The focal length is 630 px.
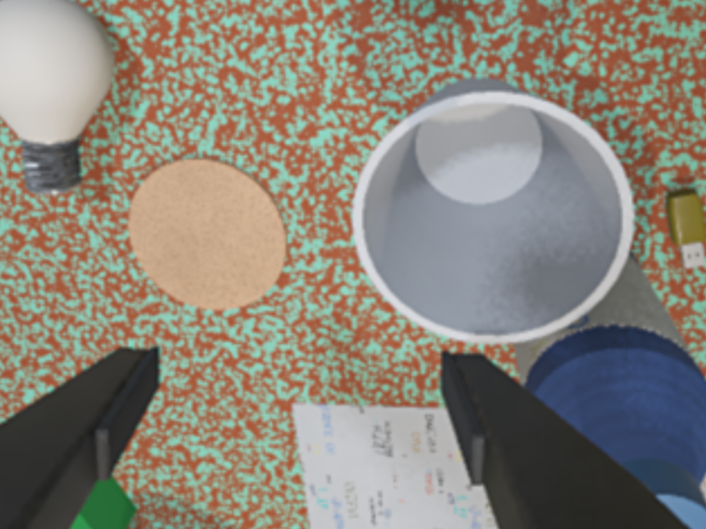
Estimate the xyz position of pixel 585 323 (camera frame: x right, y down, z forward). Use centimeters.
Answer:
(8.2, 1.9, 22.9)

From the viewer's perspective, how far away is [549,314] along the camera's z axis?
22.2 centimetres

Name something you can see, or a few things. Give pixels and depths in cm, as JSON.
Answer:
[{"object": "plug", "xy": [686, 223], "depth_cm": 27.7}, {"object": "bottle", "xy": [635, 392], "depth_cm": 20.5}, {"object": "cup", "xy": [493, 214], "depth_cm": 28.3}, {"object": "coaster", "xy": [207, 232], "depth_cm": 32.3}, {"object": "bulb", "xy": [43, 79], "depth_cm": 24.3}]

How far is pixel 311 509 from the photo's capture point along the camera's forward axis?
405 mm

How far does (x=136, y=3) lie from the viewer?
0.276 meters

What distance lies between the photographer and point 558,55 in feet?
0.854

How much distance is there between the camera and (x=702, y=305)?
30.5 cm

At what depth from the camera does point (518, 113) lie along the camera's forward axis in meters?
0.271

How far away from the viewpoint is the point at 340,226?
314mm

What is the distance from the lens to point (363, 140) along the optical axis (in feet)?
0.956
